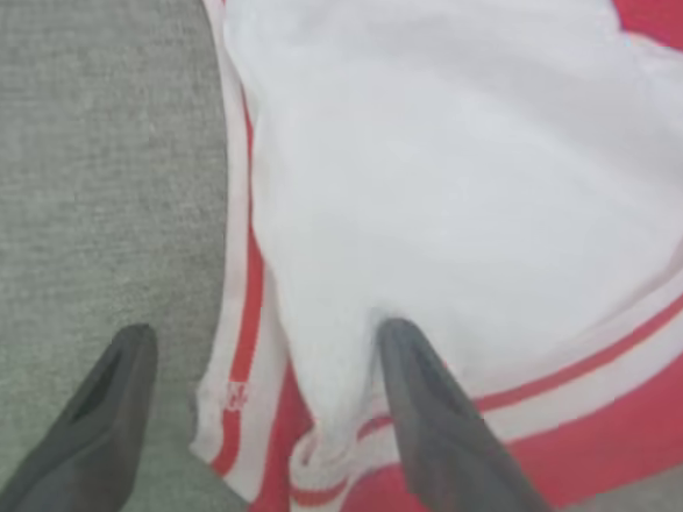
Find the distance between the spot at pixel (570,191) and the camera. Approximately 14.3 cm.
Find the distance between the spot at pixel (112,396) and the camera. Approximately 8.4 cm.
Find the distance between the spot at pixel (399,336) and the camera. Approximately 10.0 cm.
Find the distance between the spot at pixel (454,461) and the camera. Approximately 7.6 cm.
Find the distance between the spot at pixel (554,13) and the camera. Approximately 14.8 cm.
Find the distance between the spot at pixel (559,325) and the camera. Approximately 13.5 cm.
